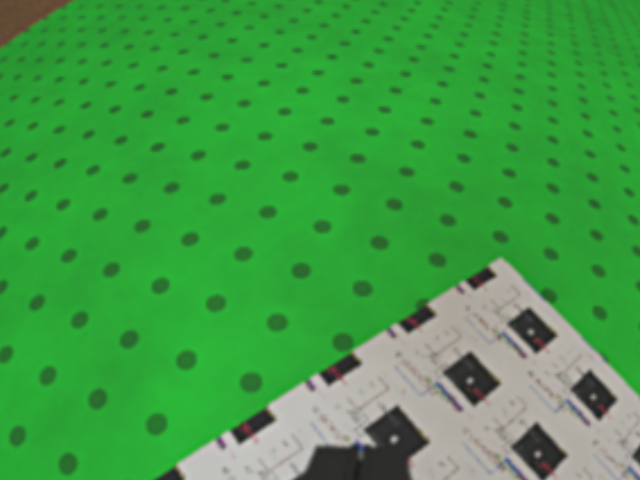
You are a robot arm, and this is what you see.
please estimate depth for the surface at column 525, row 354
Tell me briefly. Around 0.228 meters.
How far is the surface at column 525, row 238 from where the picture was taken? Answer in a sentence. The camera is 0.285 meters from the surface at column 525, row 238.
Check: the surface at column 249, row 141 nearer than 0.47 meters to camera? yes
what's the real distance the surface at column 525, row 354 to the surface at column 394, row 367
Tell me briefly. Looks like 0.072 meters.
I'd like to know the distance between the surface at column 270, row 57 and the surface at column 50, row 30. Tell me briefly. About 0.321 meters apart.
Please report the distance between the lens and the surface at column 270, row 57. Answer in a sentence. The camera is 0.427 meters from the surface at column 270, row 57.
